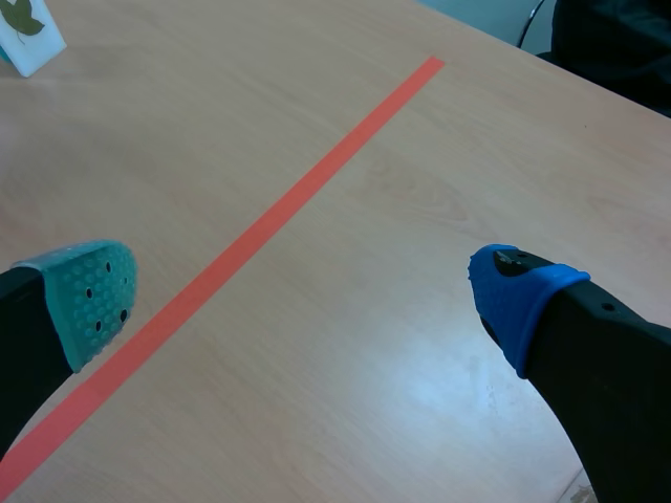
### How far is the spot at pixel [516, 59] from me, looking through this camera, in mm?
about 504 mm

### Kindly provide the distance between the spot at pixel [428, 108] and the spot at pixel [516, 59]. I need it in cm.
about 16.3 cm

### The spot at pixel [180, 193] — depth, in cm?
about 35.1 cm

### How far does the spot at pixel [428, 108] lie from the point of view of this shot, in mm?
about 440 mm

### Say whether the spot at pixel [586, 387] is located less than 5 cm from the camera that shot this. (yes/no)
no

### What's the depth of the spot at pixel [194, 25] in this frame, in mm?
about 477 mm

